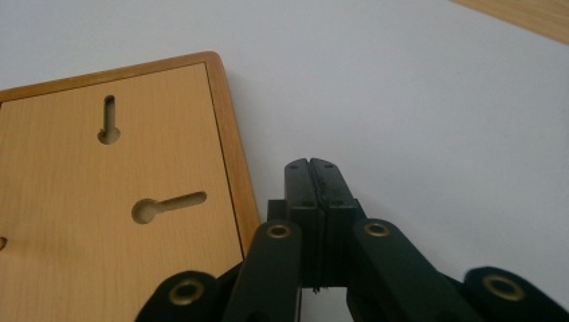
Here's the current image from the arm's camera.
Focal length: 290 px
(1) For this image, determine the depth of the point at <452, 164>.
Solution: 15.5 centimetres.
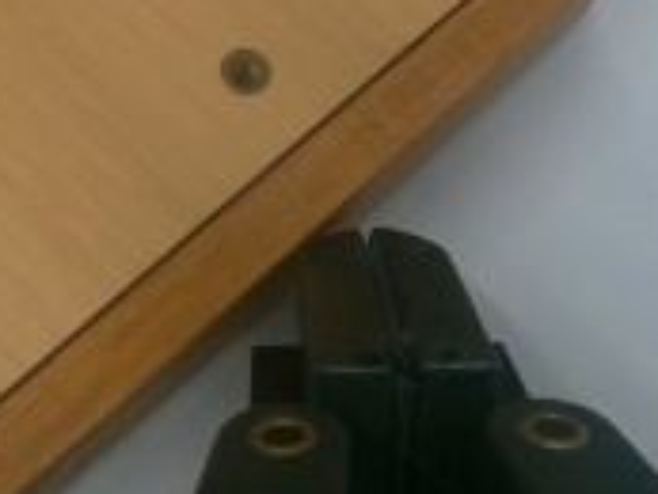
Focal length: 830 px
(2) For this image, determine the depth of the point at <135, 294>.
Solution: 8.3 centimetres.
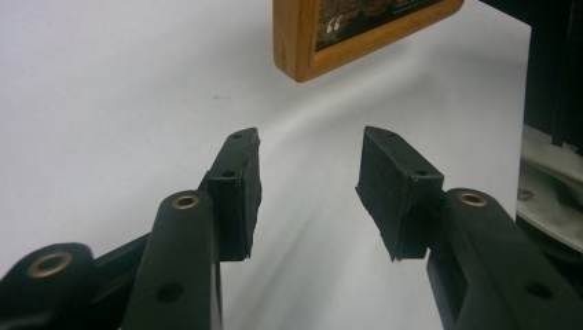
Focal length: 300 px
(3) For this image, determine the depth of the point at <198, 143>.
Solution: 17.4 centimetres.
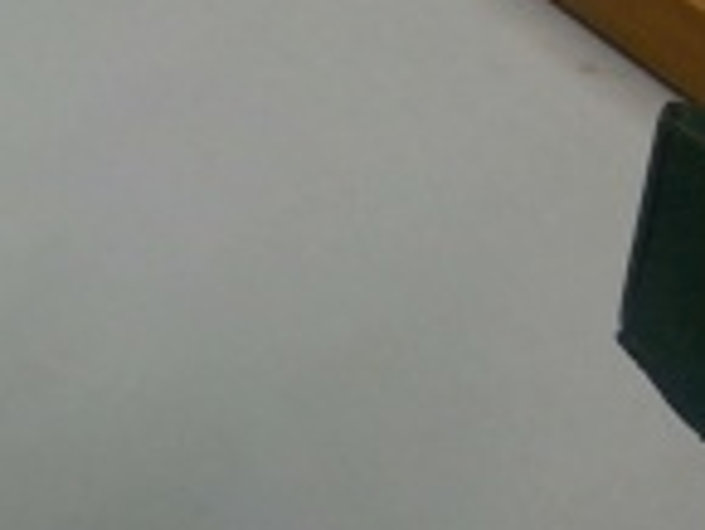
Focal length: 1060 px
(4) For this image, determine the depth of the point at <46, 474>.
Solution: 15.8 centimetres.
